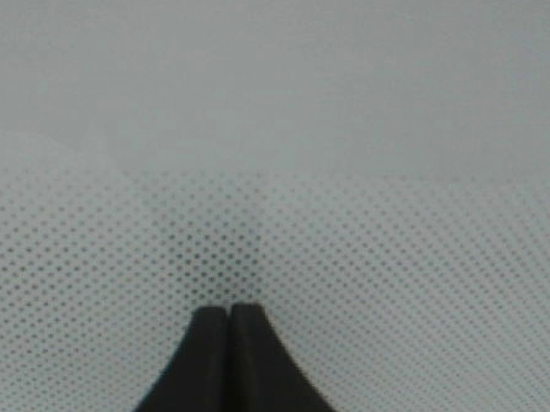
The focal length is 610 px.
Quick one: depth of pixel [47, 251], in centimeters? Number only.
12.2

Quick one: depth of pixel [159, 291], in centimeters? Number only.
12.8

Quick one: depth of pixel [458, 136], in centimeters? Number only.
12.5

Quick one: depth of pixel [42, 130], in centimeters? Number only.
11.4

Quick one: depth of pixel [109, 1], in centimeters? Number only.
10.7

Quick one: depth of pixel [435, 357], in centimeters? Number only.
14.3

